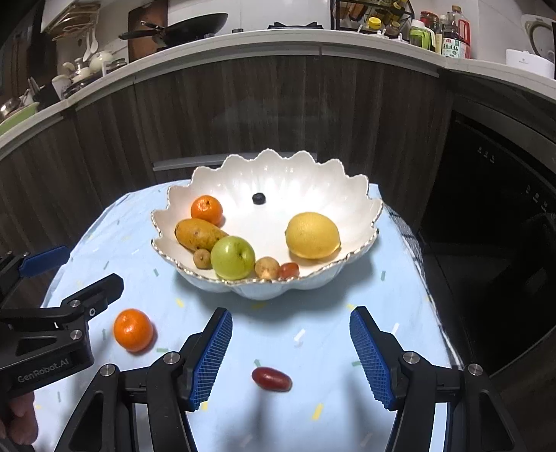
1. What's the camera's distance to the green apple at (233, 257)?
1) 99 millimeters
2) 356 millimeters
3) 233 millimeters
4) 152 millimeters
3
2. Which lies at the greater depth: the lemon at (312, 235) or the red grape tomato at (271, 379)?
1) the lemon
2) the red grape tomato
1
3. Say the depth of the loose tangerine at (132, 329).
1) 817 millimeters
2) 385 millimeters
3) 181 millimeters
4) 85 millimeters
3
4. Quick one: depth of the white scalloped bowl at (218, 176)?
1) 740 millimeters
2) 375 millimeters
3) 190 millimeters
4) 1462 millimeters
2
